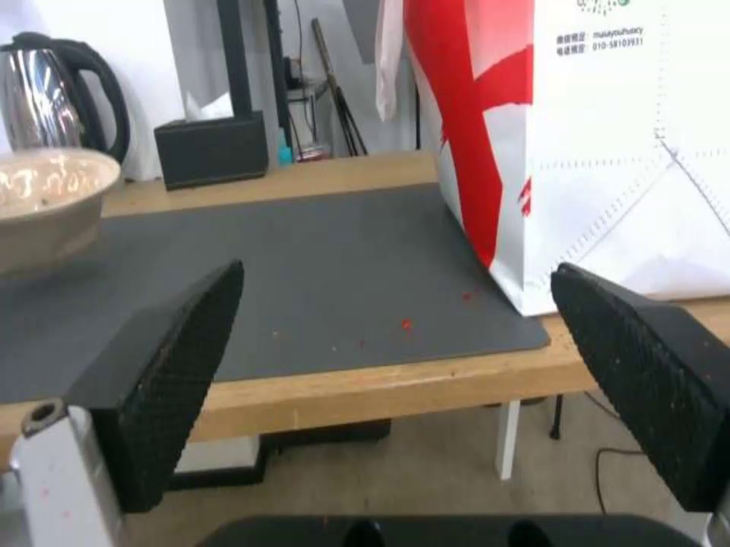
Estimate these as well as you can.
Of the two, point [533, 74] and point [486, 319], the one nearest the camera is point [533, 74].
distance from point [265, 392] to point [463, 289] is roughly 0.189m
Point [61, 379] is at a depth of 0.273m.
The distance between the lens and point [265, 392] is 0.256m.
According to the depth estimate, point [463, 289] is 0.342m from the camera.
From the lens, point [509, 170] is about 0.284m away.
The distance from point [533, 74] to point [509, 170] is 0.053m.
